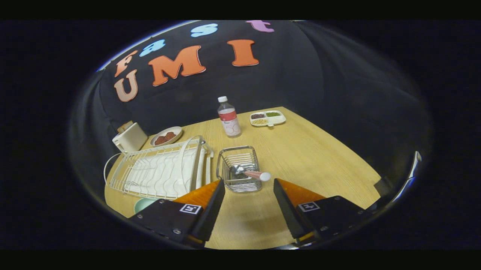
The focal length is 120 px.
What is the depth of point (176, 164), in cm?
37.1
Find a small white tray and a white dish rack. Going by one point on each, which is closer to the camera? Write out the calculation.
Small white tray: pixel (274, 120), depth ≈ 51.7 cm
White dish rack: pixel (156, 171), depth ≈ 34.6 cm
Comparison: 34.6 < 51.7
Closer: white dish rack
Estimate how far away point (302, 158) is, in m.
0.325
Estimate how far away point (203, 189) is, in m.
0.117
